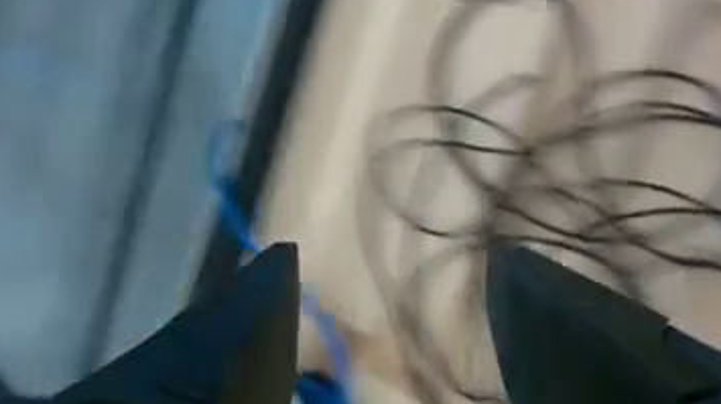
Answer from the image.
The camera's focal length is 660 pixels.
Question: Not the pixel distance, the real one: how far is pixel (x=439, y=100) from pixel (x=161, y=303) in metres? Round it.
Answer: 1.4 m

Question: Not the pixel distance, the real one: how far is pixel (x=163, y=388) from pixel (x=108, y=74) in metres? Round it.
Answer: 1.9 m

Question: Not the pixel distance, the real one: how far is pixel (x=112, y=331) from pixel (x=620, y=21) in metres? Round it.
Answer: 1.7 m

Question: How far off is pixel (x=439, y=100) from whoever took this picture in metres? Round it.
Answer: 0.3 m

